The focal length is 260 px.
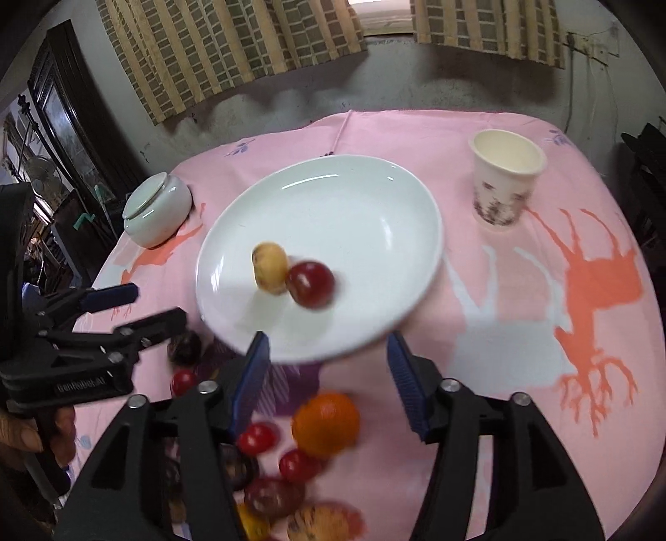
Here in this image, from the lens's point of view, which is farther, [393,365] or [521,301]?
[521,301]

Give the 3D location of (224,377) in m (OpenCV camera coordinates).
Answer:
(-0.038, 0.038, 0.082)

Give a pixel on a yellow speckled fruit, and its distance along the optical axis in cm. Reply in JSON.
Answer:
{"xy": [269, 267], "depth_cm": 22.0}

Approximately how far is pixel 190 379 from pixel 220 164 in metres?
0.398

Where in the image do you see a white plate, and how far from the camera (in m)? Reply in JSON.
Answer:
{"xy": [375, 200], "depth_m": 0.273}

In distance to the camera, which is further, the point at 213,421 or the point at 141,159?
the point at 141,159

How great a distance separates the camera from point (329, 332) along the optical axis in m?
0.205

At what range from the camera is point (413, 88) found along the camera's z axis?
2.156 ft

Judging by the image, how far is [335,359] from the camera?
19.7cm

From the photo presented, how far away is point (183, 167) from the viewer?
52.4cm

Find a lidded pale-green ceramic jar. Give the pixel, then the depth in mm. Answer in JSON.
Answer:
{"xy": [156, 210], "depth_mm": 328}

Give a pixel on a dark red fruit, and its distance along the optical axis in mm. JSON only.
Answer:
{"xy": [311, 284], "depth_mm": 198}

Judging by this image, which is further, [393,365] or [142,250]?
[142,250]

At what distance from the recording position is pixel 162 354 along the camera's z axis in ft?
0.783

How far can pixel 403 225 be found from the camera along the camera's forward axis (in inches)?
9.60

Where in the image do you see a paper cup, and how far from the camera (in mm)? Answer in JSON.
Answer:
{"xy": [504, 179], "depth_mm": 161}

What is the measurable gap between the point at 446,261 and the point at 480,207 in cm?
6.7

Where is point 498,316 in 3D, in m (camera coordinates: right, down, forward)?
(0.136, 0.035, 0.172)

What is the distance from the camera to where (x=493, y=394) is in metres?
0.143

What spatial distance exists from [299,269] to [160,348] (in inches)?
7.98

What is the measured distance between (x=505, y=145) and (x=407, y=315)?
0.625 feet

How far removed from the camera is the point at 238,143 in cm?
47.9
